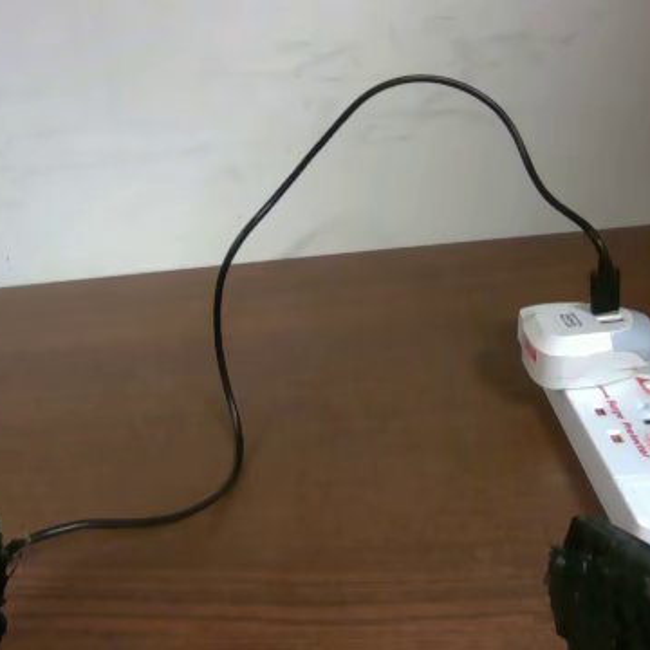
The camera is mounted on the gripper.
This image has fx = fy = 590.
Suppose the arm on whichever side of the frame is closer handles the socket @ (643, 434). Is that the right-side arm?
Yes.

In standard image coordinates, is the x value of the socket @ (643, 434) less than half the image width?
No.

